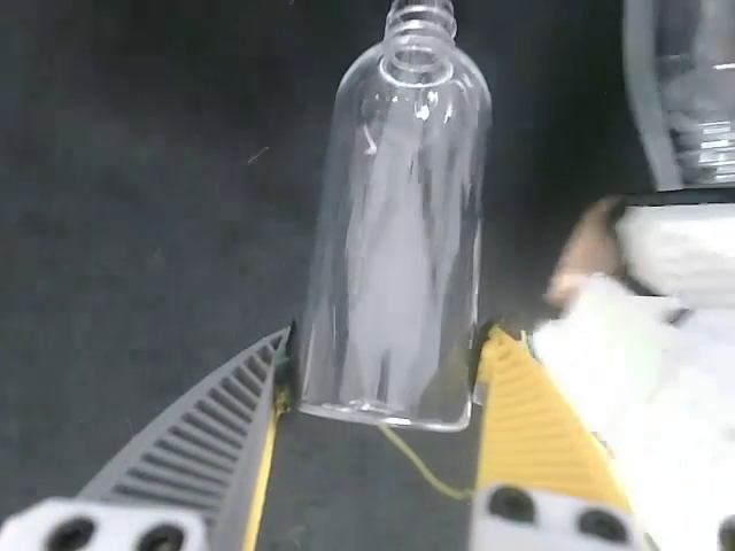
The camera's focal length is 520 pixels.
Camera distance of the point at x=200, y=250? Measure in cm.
around 18.2cm
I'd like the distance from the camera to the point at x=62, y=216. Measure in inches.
around 6.7in
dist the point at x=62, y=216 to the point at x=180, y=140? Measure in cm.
around 4.7cm
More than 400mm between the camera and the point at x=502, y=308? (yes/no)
no
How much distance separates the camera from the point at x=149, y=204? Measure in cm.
around 17.3cm
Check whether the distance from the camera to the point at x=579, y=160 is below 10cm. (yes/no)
no
